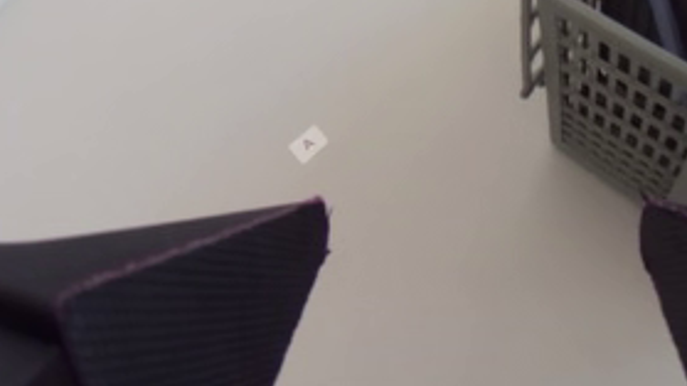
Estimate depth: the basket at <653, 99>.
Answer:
135mm
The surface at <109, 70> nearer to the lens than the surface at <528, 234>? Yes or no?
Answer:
no
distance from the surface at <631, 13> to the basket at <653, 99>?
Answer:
62mm
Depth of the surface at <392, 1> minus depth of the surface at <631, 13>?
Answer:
126mm
